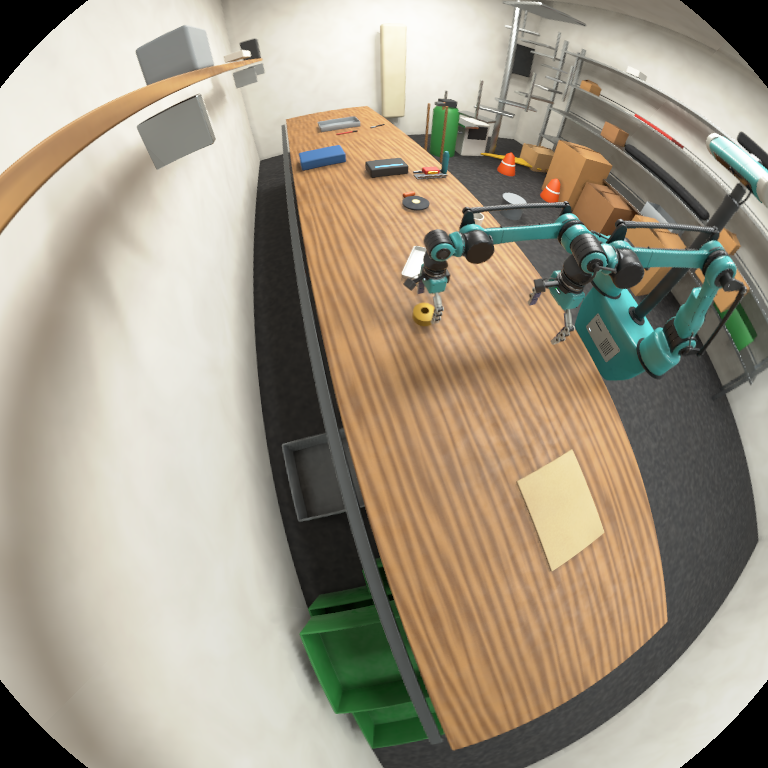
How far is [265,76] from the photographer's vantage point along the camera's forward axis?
6.884ft

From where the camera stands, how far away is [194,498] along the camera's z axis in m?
0.757

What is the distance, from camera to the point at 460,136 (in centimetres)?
297.3

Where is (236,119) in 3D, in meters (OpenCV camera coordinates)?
(-1.648, -2.954, 2.004)

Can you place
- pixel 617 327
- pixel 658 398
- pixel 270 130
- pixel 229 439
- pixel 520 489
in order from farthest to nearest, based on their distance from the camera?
pixel 270 130
pixel 658 398
pixel 229 439
pixel 617 327
pixel 520 489

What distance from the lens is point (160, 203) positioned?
78.6 centimetres

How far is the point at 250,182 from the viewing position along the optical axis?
255.2 cm

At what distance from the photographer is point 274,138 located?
307.0 cm

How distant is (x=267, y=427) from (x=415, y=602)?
138.1 cm

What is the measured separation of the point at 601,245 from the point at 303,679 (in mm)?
1831

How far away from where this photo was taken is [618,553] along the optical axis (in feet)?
1.975

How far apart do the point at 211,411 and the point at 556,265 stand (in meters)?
2.901

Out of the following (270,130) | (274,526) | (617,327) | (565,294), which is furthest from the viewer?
(270,130)

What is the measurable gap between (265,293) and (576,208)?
3.655 m

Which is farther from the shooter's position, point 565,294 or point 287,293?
point 287,293

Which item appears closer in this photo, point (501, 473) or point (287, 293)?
point (501, 473)

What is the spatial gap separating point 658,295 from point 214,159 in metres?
2.662

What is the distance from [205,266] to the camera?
4.077 ft

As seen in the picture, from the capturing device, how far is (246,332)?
5.834 ft

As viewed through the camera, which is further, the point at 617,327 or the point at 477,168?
the point at 477,168

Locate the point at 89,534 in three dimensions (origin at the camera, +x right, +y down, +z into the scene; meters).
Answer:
(-0.584, 0.298, 0.308)

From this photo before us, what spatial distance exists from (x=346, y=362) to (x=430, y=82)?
4947 mm

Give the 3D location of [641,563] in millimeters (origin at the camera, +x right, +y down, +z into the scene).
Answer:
(865, 603, 572)
